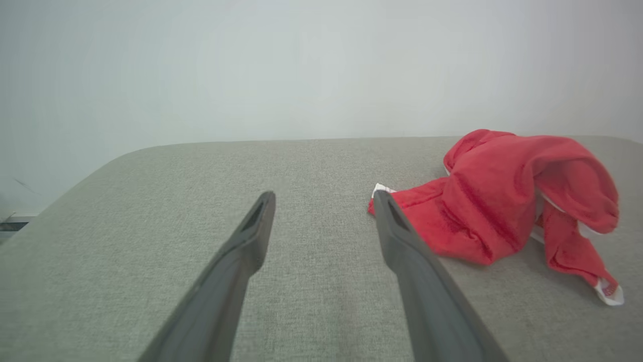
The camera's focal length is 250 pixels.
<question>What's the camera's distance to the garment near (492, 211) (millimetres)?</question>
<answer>201 millimetres.</answer>
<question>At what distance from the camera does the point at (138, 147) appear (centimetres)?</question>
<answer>59.9 centimetres.</answer>
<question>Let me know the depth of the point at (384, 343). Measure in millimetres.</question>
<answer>158 millimetres.</answer>
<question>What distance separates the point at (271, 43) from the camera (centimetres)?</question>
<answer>51.2 centimetres.</answer>
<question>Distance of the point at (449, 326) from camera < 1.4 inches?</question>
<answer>Nope.</answer>
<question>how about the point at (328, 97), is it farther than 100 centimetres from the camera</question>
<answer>Nope.</answer>
